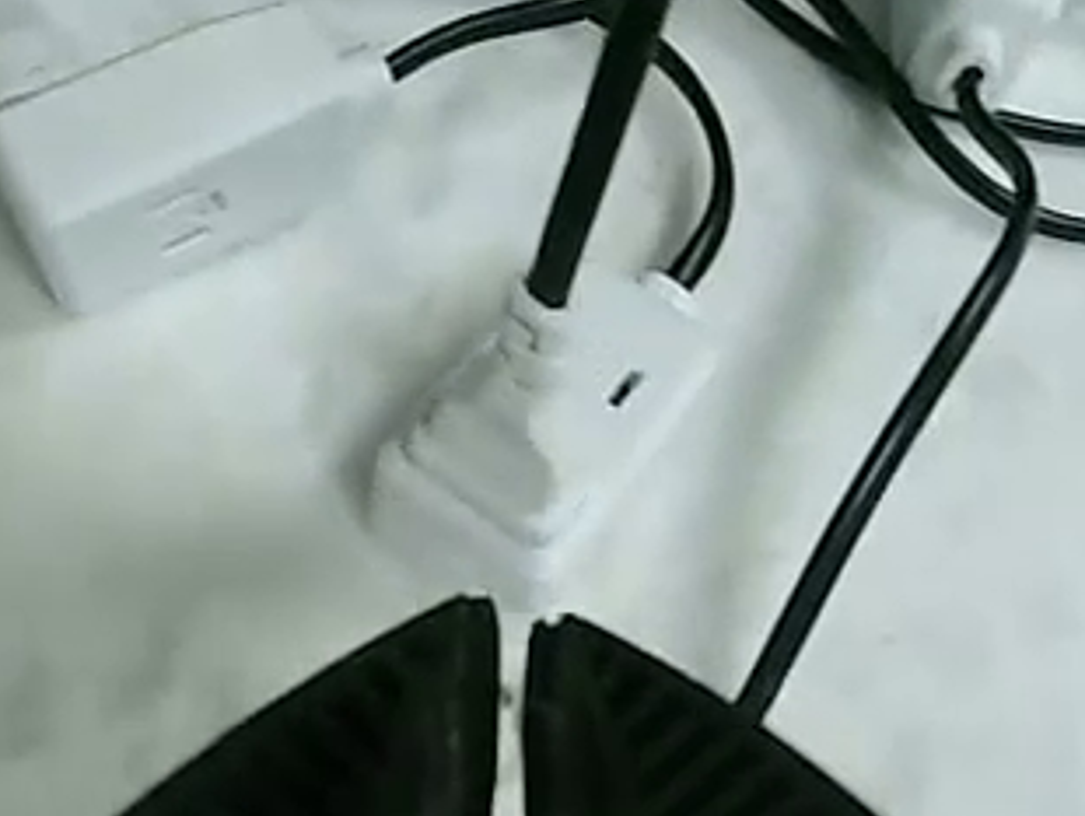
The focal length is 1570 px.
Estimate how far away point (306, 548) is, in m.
0.22
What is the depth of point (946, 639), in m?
0.23
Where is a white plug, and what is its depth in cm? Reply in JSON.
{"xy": [526, 446], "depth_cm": 20.5}
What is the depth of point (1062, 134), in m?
0.28
